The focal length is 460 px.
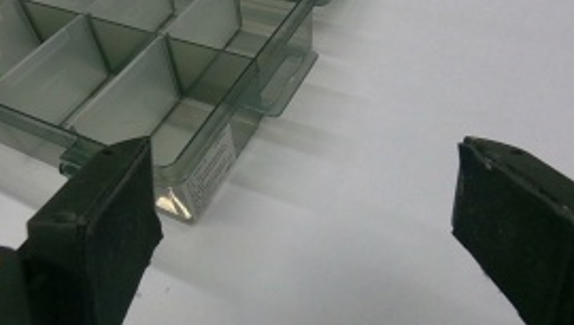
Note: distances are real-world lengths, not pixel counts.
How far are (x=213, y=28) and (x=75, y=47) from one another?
0.070m

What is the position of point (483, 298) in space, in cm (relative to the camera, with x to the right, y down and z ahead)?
(6.9, 4.8, 16.8)

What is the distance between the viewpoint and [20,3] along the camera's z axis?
23.5 centimetres

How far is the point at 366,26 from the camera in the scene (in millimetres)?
266

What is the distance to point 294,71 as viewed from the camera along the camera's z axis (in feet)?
0.632

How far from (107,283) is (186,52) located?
0.494 ft

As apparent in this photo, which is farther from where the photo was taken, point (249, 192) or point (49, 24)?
point (49, 24)

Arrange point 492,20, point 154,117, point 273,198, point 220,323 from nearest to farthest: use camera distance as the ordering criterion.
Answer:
point 220,323 → point 273,198 → point 154,117 → point 492,20

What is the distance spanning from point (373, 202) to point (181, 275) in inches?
3.22

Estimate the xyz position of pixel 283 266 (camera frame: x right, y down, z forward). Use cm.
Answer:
(-0.2, 3.9, 17.8)

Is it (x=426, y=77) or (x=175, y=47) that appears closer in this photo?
(x=175, y=47)

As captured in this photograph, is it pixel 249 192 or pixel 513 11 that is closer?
pixel 249 192

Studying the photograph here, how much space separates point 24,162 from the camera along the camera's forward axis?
215mm

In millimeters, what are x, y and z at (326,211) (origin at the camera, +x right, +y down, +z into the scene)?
(16, 20, 192)

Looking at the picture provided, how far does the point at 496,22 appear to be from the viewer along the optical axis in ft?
0.860

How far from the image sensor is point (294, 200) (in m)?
0.196

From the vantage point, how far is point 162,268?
17.9cm

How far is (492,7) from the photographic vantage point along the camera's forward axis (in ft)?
0.887

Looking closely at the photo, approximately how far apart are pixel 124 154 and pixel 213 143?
0.278ft

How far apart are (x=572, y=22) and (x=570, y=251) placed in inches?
9.48

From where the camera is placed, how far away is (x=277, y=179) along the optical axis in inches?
7.99

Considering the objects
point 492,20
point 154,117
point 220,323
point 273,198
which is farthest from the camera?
point 492,20

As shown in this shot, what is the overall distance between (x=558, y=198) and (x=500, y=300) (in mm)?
110
